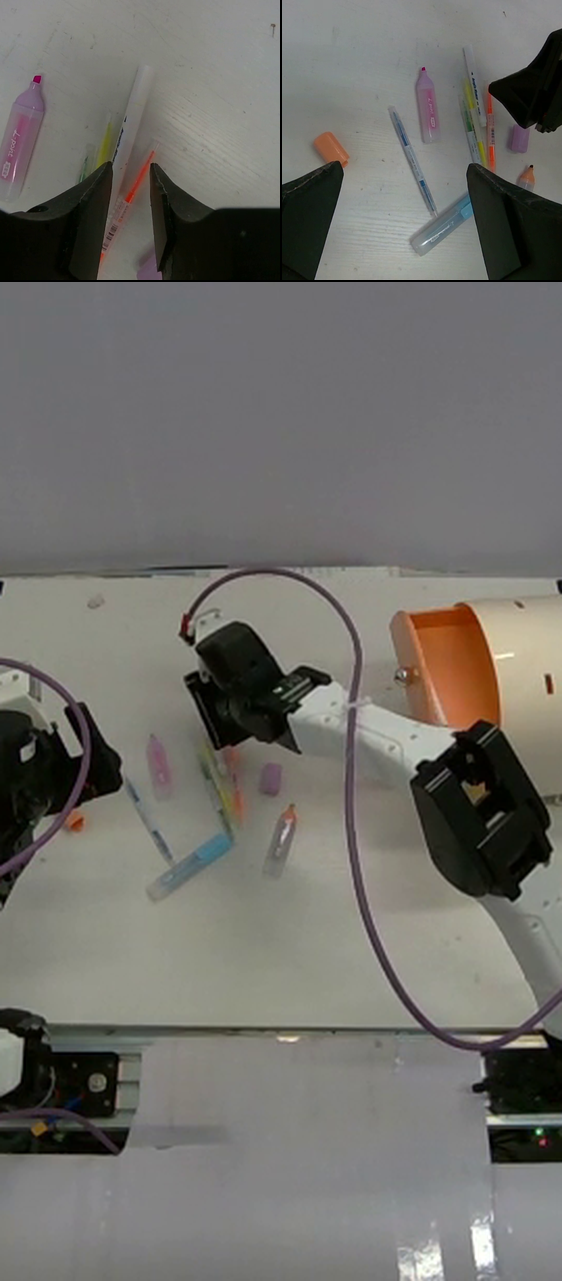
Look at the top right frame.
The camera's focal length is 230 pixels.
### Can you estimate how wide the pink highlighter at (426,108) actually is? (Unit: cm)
Roughly 2.6 cm.

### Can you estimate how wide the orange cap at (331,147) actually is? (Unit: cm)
Roughly 2.6 cm.

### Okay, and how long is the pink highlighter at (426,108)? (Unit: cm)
Roughly 10.2 cm.

